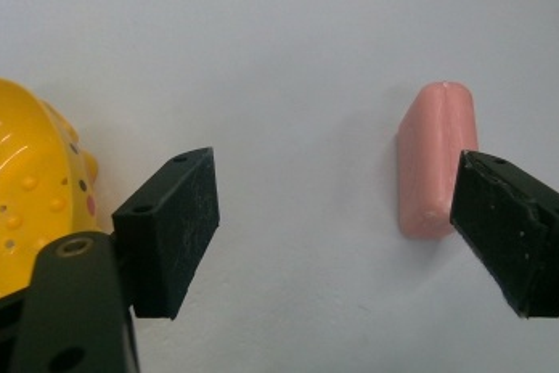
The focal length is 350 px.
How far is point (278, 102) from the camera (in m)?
0.238
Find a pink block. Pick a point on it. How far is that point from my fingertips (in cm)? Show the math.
Where the fingertips would meet: pixel (344, 186), depth ≈ 11.2 cm
Pink block: pixel (437, 131), depth ≈ 17.4 cm
Ahead = object depth - fingertip depth = 17.4 - 11.2 = 6.2 cm
Right of the fingertips ≈ 5.2 cm
Down from the fingertips ≈ -2.7 cm
Total distance = √(ahead² + right² + down²) = √(6.2² + 5.2² + (-2.7)²) = 8.5 cm
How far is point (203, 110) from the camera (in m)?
0.233
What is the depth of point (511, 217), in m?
0.081
